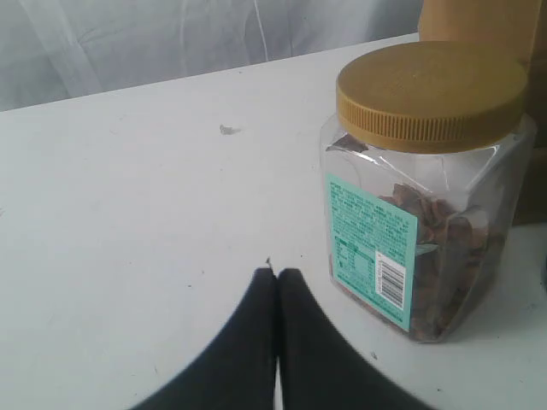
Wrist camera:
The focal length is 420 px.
Q1. Sanity check: how long is the gold-lidded jar at (428, 138) really in cm?
A1. 17.1 cm

Q2. Estimate how far from the lens the gold-lidded jar at (428, 138) is. (in cm)
A2. 18.4 cm

Q3. check: width of the gold-lidded jar at (428, 138) < 22 cm?
A3. Yes

